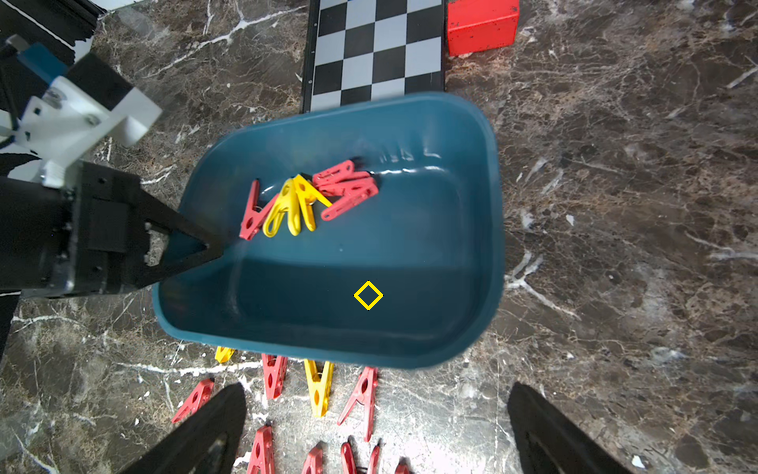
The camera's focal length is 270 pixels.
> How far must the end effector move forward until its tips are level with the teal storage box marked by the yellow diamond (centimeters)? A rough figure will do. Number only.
13
